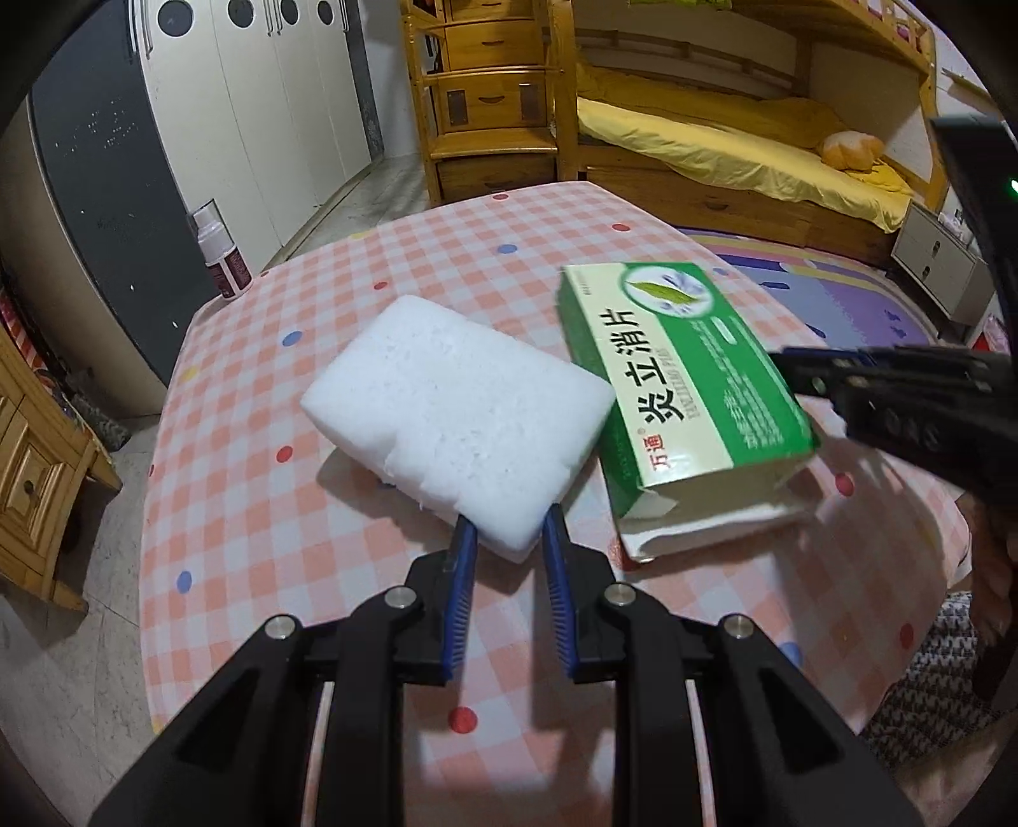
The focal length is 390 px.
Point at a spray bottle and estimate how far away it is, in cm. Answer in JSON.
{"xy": [215, 255], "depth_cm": 24.2}
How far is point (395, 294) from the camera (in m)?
0.239
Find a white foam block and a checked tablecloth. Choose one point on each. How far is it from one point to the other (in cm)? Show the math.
White foam block: pixel (455, 415), depth ≈ 12.8 cm
Checked tablecloth: pixel (267, 509), depth ≈ 15.0 cm
Gap in the image plane ≈ 10.0 cm
Depth gap = 15.0 − 12.8 = 2.2 cm
Straight-line distance = √(gap in the image plane² + depth gap²) = √(10.0² + 2.2²) = 10.2 cm
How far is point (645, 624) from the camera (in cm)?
6.7
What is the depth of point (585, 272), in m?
0.193
